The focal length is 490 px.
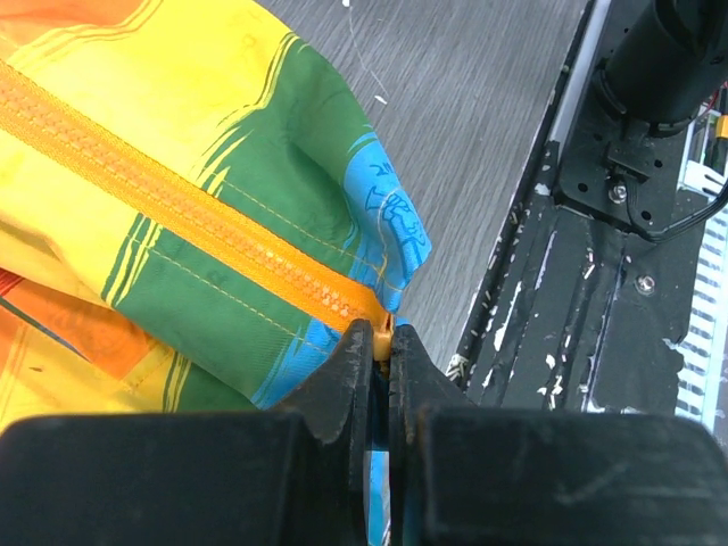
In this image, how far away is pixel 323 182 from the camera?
0.589 feet

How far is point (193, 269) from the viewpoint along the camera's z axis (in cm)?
15.9

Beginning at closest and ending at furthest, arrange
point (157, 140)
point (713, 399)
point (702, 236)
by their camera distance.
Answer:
point (157, 140), point (713, 399), point (702, 236)

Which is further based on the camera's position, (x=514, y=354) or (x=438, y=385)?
(x=514, y=354)

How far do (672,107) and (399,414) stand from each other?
0.29 metres

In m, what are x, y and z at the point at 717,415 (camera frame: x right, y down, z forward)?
(0.183, 0.074, 0.242)

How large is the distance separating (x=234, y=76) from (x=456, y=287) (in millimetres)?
145

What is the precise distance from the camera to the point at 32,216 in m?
0.15

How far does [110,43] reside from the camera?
0.18 m

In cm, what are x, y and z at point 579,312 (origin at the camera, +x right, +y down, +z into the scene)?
(11.7, 2.1, 26.0)

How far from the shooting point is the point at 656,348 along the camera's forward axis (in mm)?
252

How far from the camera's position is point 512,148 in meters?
0.29

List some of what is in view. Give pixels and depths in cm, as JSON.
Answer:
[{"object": "zipper", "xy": [132, 188], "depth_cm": 15.4}]

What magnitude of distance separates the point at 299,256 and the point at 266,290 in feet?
0.05

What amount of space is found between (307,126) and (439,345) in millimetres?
125

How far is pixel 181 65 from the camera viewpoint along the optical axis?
0.19 metres

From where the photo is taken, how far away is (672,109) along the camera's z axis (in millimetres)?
279
